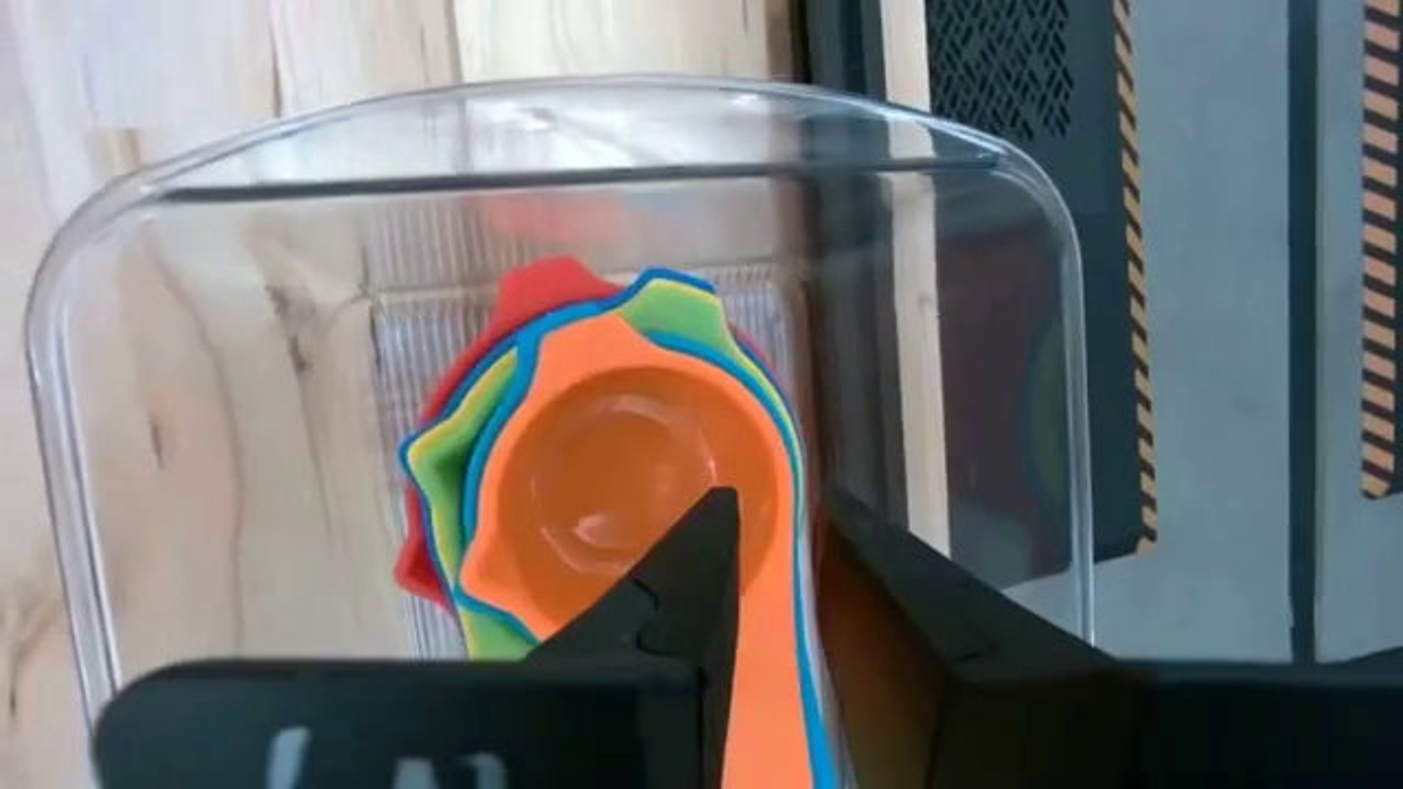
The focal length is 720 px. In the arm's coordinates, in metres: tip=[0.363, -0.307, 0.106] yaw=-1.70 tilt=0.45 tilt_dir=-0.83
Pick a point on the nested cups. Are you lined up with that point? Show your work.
Nested cups: pixel (592, 494)
Where the gripper would land: (712, 484)
Error right in the picture ≈ -0.023 m
Error up in the picture ≈ -0.001 m
Picture right, in the arm's axes = (cos(yaw), sin(yaw)) = (cos(-1.70), sin(-1.70)) = (-0.129, -0.992)
Picture up, in the arm's axes = (-sin(yaw), cos(yaw)) = (0.992, -0.129)
Move = error right · picture right + error up · picture up = -0.023 · (-0.129, -0.992) + (-0.001) · (0.992, -0.129) = (0.002, 0.023) m
Goal = tip + move = (0.363, -0.307) + (0.002, 0.023) = (0.365, -0.284) m
Distance to move = √(0.002² + 0.023²) = 0.023 m
Lined up (within 0.02 m)? 0.023 ≥ 0.02, so no
